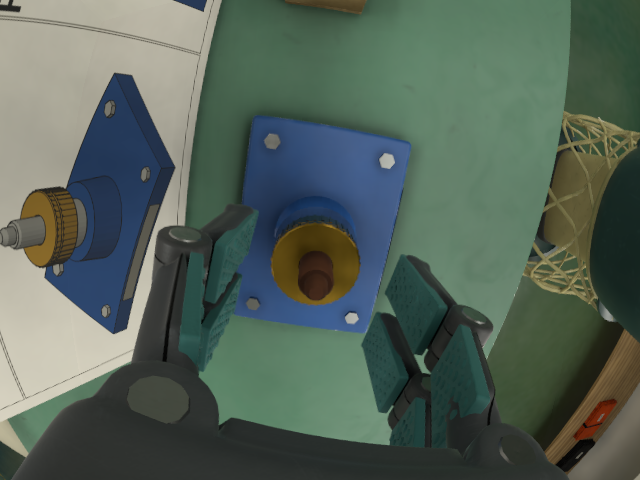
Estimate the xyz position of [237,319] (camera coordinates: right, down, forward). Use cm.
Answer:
(-6.4, 6.2, 24.1)

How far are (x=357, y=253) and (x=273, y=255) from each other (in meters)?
0.04

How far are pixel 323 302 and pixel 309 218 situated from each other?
44 millimetres

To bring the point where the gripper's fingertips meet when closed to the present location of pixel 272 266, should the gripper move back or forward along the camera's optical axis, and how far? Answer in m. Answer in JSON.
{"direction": "forward", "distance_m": 0.031}

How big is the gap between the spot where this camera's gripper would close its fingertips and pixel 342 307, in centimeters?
10.0

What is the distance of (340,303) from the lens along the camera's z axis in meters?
0.22

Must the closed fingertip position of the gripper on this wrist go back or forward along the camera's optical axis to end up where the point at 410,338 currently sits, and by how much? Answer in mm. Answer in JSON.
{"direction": "back", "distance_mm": 21}

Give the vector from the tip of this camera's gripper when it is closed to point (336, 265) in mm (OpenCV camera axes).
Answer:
(10, -12, 31)

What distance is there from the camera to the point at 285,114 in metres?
0.20

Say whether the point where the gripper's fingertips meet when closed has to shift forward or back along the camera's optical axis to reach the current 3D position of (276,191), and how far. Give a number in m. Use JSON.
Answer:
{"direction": "forward", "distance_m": 0.070}

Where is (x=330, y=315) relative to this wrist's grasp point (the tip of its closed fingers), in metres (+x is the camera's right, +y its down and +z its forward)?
(0.010, 0.029, 0.098)

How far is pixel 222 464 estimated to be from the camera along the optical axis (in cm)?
2.7

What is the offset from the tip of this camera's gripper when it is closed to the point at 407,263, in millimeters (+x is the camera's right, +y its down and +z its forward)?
(38, -15, 1)

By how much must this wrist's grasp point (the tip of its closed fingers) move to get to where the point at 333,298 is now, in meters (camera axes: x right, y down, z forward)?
(0.009, 0.006, 0.037)

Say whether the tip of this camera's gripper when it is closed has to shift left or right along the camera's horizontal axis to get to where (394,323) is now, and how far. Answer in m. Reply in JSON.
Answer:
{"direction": "right", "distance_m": 0.035}

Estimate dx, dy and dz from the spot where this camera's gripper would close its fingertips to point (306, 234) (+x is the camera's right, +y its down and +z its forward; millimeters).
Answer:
(-4, -27, 26)

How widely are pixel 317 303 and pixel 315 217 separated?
4.4 cm

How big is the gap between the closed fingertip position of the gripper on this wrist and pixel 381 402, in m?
0.05

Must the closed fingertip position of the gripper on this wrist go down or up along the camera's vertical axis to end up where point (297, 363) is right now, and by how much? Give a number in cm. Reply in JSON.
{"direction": "down", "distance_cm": 7.9}

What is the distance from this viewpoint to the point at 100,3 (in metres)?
0.10
